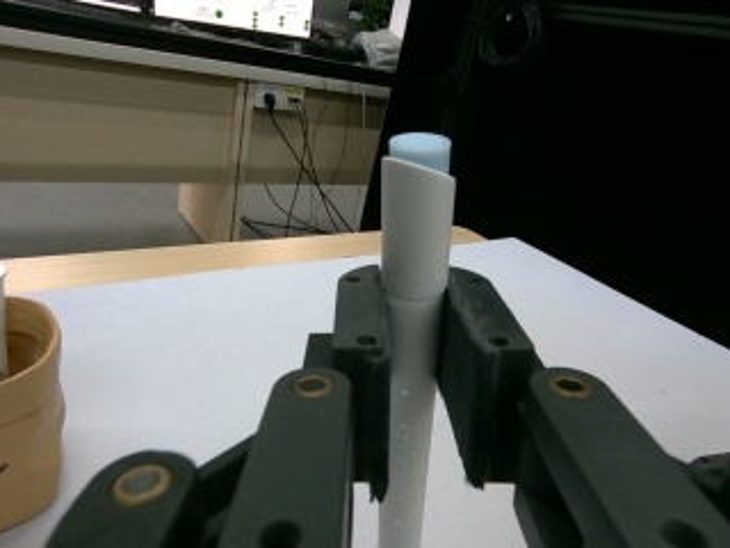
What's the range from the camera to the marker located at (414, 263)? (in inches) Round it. Approx. 4 inches.
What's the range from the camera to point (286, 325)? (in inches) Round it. Approx. 15 inches.
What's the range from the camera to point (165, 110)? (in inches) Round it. Approx. 58 inches.
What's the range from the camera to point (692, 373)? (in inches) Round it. Approx. 17 inches.
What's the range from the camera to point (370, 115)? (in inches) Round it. Approx. 70 inches.
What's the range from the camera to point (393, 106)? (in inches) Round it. Approx. 55 inches.
